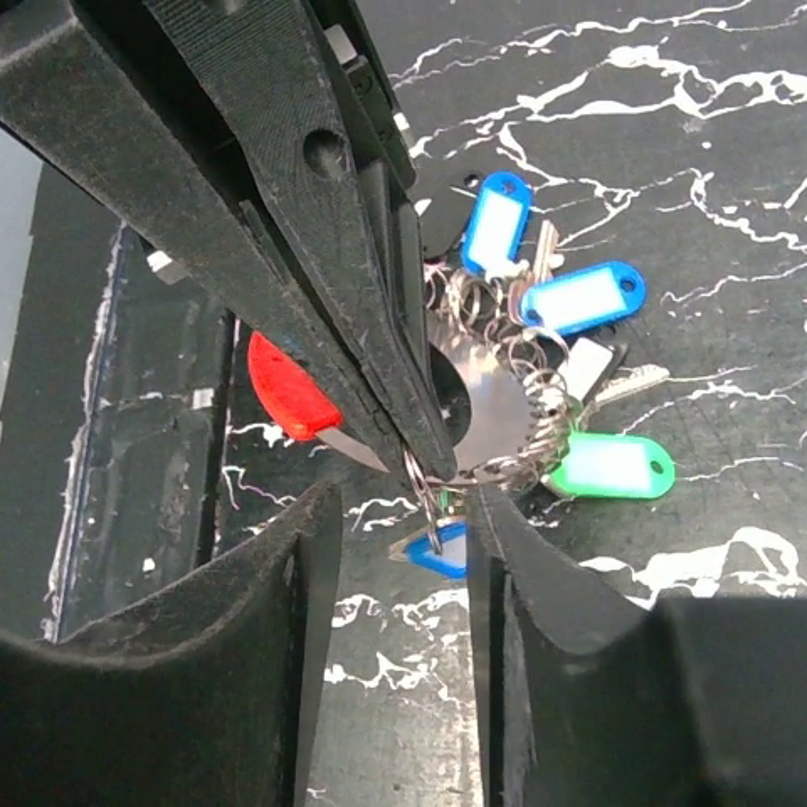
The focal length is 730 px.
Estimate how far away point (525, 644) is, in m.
0.069
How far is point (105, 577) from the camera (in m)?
0.309
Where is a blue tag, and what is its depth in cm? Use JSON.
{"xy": [592, 295], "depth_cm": 26.5}
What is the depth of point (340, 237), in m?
0.145
